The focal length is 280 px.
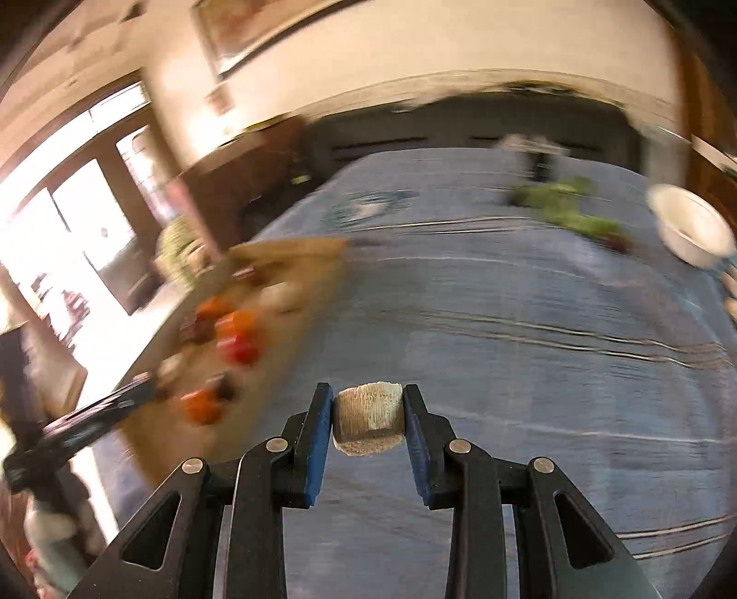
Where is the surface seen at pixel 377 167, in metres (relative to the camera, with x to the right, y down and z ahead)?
(0.031, -0.333, 0.563)

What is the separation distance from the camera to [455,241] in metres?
0.30

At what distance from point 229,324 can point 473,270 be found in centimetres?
24.5

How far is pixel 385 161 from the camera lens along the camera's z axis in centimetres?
57.2

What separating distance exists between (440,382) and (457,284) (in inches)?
4.11

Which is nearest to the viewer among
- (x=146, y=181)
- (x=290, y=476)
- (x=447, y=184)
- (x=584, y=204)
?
(x=290, y=476)

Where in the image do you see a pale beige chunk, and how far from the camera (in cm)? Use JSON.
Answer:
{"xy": [368, 417], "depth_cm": 10.4}

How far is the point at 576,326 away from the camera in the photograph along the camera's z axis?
18.6cm

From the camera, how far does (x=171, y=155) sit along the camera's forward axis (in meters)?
2.35

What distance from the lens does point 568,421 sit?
14.2 centimetres

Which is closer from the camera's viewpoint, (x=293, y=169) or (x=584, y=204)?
(x=584, y=204)

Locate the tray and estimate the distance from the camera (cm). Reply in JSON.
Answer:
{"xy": [317, 258], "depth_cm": 32.7}

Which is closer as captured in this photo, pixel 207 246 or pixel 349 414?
pixel 349 414

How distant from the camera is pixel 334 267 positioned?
0.887ft

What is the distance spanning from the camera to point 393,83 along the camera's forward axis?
1163 mm

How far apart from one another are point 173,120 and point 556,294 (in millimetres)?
3730

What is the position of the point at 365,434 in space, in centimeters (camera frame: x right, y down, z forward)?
(0.1, 4.5, 10.3)

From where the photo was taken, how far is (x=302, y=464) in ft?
0.24

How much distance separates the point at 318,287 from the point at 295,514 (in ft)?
0.61
